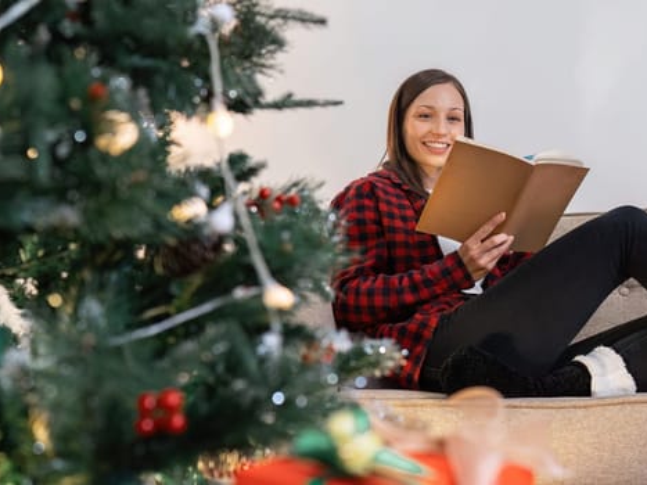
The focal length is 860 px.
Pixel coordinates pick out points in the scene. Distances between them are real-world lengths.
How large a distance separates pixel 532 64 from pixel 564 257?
3.52 ft

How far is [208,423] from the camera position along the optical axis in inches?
24.5

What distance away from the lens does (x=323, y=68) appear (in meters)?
2.35

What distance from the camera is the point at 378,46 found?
237cm

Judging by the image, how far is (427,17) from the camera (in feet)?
7.78

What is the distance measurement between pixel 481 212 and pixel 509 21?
1.07 metres

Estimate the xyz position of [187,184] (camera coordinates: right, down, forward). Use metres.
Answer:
(-0.12, -0.05, 0.75)

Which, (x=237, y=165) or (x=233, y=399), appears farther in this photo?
(x=237, y=165)

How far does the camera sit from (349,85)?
237 centimetres

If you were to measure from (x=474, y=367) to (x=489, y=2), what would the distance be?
139 centimetres

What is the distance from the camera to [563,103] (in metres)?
2.30

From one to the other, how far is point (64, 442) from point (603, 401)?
2.76 feet

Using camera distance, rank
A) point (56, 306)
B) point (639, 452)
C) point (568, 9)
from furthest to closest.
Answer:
1. point (568, 9)
2. point (639, 452)
3. point (56, 306)

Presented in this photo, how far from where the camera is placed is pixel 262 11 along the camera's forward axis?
803 millimetres

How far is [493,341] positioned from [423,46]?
121 cm

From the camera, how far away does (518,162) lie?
1.37 meters

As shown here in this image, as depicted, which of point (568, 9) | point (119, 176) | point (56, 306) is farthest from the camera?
point (568, 9)

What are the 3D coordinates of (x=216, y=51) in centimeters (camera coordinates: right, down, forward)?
(-9, -16, 73)

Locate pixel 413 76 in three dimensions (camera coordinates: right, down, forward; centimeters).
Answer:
(20, -37, 190)

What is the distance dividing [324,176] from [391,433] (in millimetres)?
1685

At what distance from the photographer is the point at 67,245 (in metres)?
0.80

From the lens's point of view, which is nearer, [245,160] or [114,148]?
[114,148]

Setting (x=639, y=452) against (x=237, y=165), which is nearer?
(x=237, y=165)
